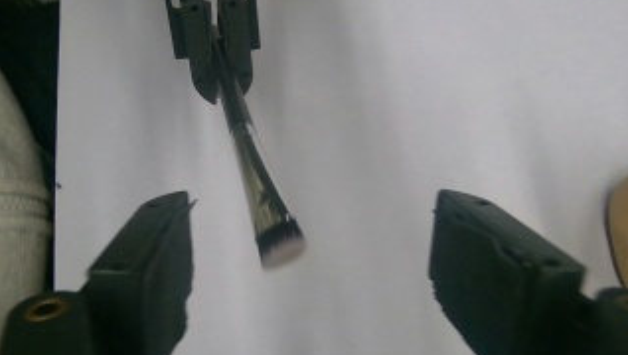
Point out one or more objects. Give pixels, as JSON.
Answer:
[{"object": "brush", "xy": [259, 188]}]

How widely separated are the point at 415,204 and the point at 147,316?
0.596ft

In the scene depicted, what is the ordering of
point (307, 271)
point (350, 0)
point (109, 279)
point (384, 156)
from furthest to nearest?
point (350, 0), point (384, 156), point (307, 271), point (109, 279)

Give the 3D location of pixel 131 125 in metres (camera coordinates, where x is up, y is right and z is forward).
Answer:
(0.027, -0.094, 0.215)

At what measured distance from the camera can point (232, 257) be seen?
20.6 cm

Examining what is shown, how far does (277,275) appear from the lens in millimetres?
208

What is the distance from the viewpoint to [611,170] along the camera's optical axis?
255 millimetres

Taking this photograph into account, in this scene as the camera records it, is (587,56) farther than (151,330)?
Yes

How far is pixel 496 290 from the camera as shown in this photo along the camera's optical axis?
0.255ft

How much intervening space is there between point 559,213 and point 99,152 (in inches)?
9.60

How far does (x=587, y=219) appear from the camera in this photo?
24.4 centimetres

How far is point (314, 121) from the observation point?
23.2 centimetres

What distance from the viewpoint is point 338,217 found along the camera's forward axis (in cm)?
22.1

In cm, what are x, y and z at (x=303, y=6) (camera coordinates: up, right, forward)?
(9.8, -0.7, 24.9)

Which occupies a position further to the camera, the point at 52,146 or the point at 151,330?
the point at 52,146

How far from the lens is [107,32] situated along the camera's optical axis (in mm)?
225

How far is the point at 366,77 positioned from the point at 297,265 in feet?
0.362

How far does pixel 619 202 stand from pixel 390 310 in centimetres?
13.2
